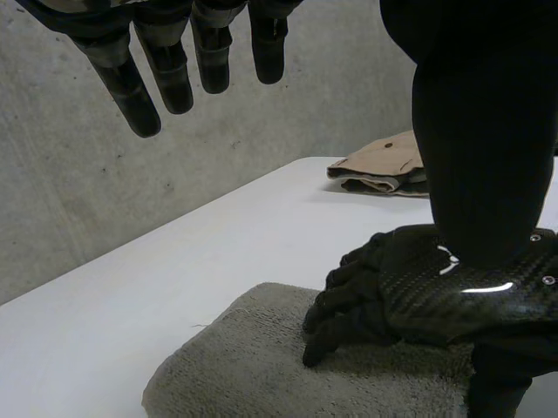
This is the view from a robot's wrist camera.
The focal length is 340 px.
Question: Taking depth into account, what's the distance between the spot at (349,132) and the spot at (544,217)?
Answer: 82.2 centimeters

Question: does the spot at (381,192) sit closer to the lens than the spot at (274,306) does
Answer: nope

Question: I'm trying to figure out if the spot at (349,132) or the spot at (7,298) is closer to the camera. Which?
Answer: the spot at (7,298)

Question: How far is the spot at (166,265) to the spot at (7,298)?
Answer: 27.7 centimeters

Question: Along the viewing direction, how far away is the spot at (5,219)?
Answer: 55.2 centimeters

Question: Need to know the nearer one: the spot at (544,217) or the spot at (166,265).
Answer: the spot at (544,217)

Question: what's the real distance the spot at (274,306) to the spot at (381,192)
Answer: 38.2 centimeters

